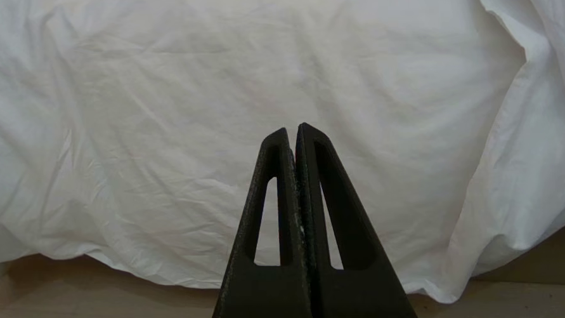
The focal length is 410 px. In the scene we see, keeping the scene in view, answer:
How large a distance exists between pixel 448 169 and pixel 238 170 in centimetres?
24.7

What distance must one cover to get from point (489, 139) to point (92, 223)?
0.528 m

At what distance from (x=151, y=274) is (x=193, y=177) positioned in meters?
0.213

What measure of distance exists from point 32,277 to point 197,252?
0.526 metres

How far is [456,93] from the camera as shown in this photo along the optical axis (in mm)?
463

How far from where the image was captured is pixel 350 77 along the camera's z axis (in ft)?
1.560

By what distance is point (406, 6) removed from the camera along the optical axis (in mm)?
471

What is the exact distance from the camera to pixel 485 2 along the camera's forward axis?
46.3 cm

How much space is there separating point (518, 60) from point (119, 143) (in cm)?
48.0

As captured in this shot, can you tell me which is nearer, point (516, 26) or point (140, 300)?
point (516, 26)

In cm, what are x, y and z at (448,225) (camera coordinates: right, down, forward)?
(20.0, 8.1, 51.2)

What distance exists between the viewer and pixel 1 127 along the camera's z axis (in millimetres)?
515

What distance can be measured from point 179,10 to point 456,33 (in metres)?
0.320

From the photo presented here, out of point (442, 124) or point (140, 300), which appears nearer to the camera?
point (442, 124)

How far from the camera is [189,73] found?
1.641 feet

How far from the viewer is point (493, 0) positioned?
463 millimetres

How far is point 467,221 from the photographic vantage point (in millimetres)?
507

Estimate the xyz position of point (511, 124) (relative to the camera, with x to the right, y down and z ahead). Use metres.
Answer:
(0.248, -0.038, 0.461)

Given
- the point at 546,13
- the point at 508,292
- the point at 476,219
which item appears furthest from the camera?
the point at 508,292

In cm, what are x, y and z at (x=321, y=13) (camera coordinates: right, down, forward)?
(4.5, -16.7, 47.7)

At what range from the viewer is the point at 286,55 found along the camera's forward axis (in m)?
0.482

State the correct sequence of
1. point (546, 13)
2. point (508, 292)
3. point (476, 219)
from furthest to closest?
1. point (508, 292)
2. point (476, 219)
3. point (546, 13)

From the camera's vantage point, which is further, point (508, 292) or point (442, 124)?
point (508, 292)
